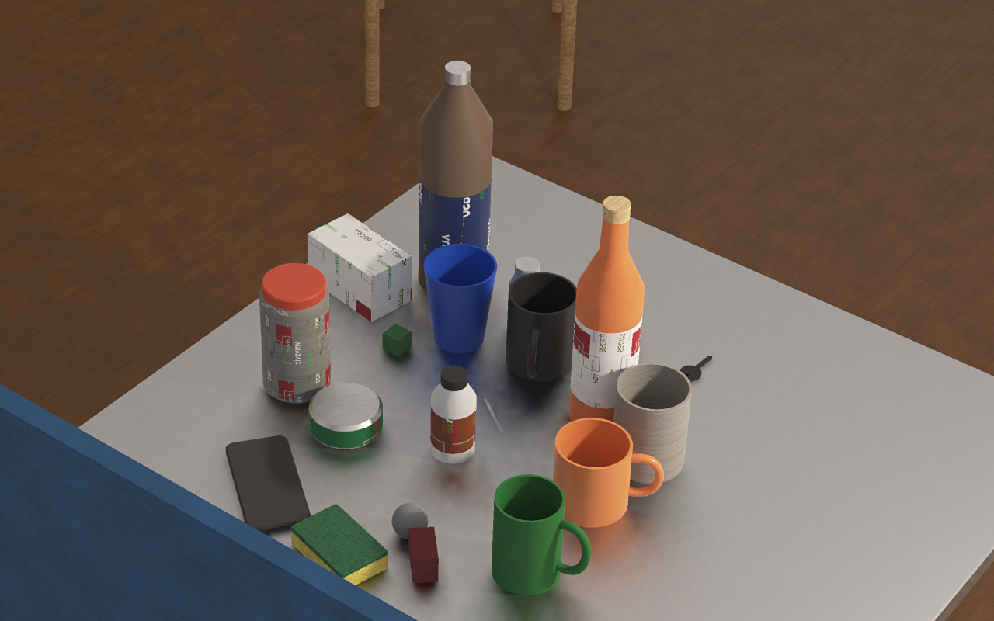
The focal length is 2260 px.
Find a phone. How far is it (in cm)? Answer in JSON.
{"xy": [267, 483], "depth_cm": 252.0}
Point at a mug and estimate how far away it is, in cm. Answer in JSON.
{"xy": [598, 471], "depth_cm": 244.0}
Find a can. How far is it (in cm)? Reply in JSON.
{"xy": [345, 415], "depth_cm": 257.4}
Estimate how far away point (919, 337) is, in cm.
393.0
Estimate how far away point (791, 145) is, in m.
4.396
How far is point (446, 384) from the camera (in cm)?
251.2
